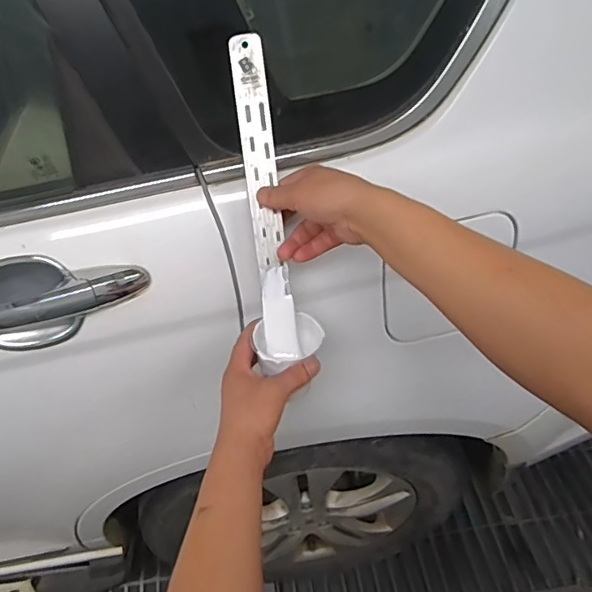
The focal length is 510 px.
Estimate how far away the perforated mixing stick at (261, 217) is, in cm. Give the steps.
Endpoints: (245, 33), (284, 364)
Actual size ≈ 34.8 cm
Size in the image = √((284 − 245)² + (364 − 33)²) = 333 px
Depth = focal length × actual size ÷ size in the image = 510 × 34.8 ÷ 333 = 53.3 cm
